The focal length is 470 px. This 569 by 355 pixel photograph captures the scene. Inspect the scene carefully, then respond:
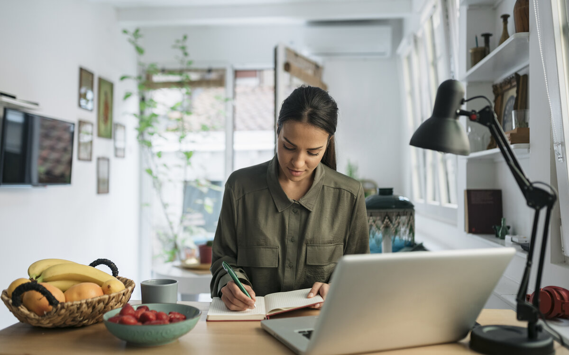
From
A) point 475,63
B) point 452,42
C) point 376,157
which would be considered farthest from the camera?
point 376,157

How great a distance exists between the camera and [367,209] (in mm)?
2289

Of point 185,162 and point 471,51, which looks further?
point 185,162

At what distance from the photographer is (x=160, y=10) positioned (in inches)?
177

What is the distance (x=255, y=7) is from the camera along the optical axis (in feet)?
14.6

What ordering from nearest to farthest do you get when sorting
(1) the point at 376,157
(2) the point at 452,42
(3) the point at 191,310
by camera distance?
(3) the point at 191,310 < (2) the point at 452,42 < (1) the point at 376,157

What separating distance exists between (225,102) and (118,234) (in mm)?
1763

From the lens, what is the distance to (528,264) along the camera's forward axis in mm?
887

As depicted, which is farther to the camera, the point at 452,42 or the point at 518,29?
the point at 452,42

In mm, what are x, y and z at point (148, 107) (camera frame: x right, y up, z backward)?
(-1378, 714, -4797)

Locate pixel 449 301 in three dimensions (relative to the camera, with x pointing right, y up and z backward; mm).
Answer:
(304, -230, -874)

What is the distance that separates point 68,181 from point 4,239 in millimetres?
699

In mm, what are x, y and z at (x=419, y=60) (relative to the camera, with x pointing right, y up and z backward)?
(1178, 1022, -4117)

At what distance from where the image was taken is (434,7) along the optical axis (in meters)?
3.44

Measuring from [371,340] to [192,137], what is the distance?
4347 mm

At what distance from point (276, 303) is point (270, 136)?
4.02 m

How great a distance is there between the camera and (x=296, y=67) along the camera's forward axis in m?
4.19

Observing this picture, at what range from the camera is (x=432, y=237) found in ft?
11.7

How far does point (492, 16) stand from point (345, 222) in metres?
1.53

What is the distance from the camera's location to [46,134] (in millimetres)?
3252

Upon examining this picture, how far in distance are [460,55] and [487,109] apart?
5.63 ft

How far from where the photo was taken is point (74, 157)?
3.82m
